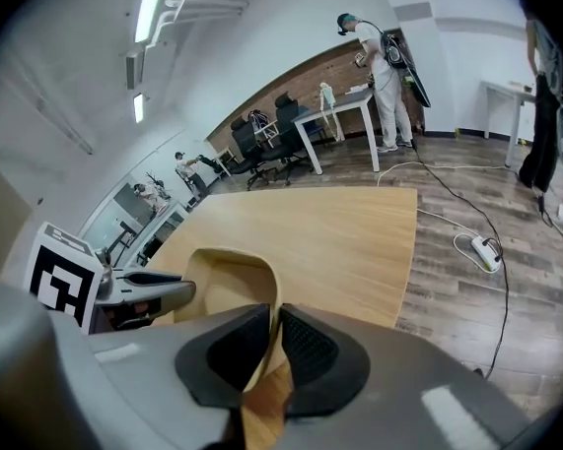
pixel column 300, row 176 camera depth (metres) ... 1.96
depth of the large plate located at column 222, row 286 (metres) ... 0.16
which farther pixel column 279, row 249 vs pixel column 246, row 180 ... pixel column 246, row 180
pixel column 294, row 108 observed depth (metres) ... 1.64
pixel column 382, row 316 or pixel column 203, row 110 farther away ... pixel column 203, row 110
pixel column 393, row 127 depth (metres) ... 1.22
